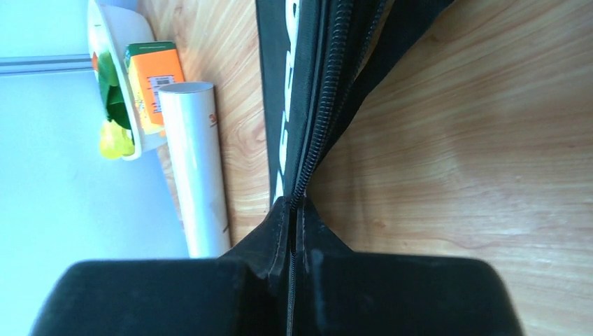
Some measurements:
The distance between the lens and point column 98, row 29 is 57 cm.
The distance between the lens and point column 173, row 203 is 83 cm.
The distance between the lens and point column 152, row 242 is 80 cm.
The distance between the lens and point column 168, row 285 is 3 cm.
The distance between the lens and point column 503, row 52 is 13 cm.
